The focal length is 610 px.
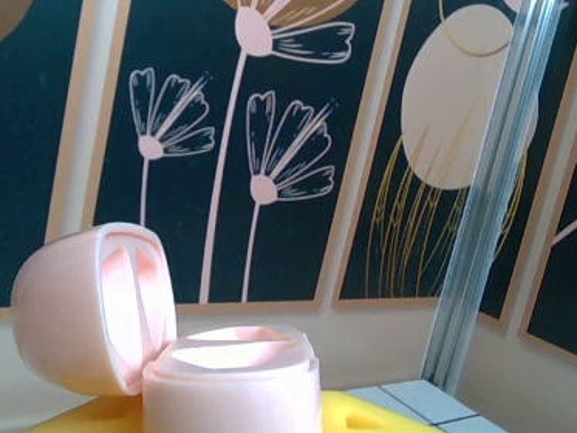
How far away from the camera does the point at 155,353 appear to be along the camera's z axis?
0.259ft

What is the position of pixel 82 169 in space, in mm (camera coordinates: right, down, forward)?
(-191, -44, 552)

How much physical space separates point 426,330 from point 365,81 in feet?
1.336

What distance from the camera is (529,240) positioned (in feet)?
2.901

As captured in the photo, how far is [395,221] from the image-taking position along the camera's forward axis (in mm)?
835

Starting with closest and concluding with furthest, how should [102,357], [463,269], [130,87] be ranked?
[102,357]
[130,87]
[463,269]

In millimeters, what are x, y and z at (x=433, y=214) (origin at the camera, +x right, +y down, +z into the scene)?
(202, -4, 880)

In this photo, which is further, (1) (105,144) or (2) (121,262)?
(1) (105,144)

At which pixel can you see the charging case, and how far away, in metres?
[232, 419], 0.061 metres

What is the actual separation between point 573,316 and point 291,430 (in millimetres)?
859

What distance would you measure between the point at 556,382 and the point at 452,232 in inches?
9.38

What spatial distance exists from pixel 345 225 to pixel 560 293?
1.016 feet

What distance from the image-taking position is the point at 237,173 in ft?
2.161

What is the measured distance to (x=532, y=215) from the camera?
0.882 metres

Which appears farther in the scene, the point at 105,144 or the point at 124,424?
the point at 105,144

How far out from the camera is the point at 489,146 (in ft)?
2.971

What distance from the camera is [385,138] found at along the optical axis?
2.564 ft

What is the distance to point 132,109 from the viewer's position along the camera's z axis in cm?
56.6
